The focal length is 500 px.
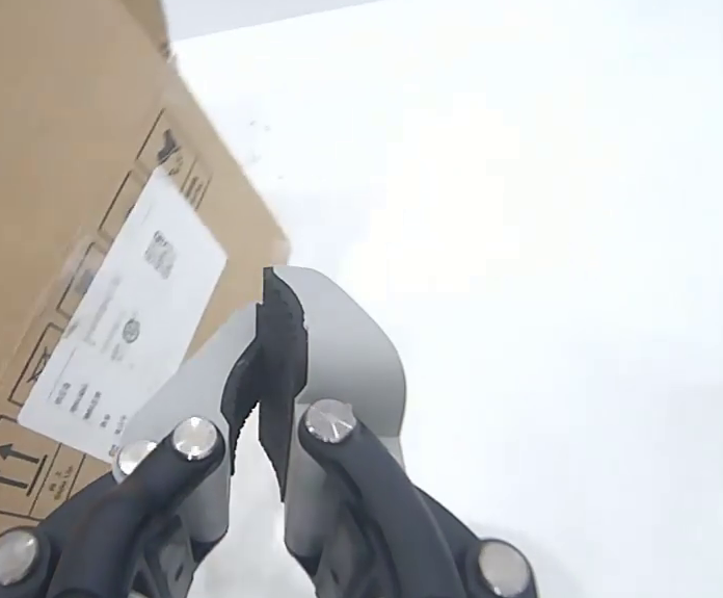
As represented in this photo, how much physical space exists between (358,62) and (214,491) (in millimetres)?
423

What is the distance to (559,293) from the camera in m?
0.286

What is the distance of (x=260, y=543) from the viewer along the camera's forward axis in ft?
0.839

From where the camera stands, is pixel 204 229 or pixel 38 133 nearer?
pixel 38 133

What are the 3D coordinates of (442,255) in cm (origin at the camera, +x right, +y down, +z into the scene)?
(4.6, -2.6, 31.7)

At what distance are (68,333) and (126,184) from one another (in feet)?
0.220

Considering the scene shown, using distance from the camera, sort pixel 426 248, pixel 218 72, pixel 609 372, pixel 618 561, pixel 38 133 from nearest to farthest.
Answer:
pixel 38 133 → pixel 618 561 → pixel 609 372 → pixel 426 248 → pixel 218 72

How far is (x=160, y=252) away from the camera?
222 millimetres

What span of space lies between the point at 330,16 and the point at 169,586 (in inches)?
20.24

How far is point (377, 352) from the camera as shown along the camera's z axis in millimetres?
101

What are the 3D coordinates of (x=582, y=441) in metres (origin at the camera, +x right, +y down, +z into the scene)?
(0.101, 0.066, 0.248)

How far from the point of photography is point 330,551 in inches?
3.40

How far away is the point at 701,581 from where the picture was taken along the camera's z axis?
211mm

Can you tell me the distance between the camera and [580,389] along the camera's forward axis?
0.259m

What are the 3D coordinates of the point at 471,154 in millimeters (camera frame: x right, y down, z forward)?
(70, -96, 349)

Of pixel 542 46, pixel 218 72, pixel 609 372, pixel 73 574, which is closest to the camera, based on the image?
pixel 73 574

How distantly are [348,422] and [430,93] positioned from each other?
353 mm

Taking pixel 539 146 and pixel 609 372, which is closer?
pixel 609 372

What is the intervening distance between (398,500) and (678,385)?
223 mm

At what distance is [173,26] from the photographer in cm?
184.5

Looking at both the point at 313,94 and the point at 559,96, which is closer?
the point at 559,96

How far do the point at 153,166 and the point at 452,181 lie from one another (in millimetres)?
200

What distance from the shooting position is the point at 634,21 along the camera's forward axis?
1.204ft
